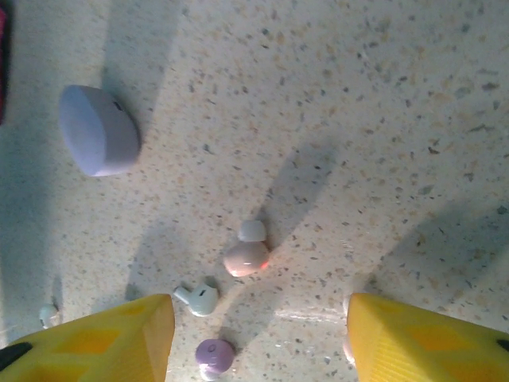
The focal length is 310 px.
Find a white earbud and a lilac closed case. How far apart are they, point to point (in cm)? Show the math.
White earbud: pixel (198, 298), depth ≈ 15.9 cm
Lilac closed case: pixel (99, 129), depth ≈ 16.6 cm
Offset in the image plane ≈ 10.4 cm
Depth offset = 16.6 − 15.9 = 0.7 cm
Distance = √(offset in the image plane² + depth offset²) = √(10.4² + 0.7²) = 10.4 cm
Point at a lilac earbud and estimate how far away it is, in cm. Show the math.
Location: (214, 354)
Opposite edges: (197, 364), (235, 352)
Apparent size = √((235 − 197)² + (364 − 352)²) = 40 px
Physical size ≈ 2.0 cm
Distance from the camera = focal length × physical size ÷ apparent size = 310 × 2.0 ÷ 40 = 15.5 cm
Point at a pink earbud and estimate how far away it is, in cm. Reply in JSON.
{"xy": [246, 256], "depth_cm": 13.4}
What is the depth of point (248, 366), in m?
0.159
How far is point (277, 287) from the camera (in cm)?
14.1
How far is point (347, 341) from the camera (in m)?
0.122
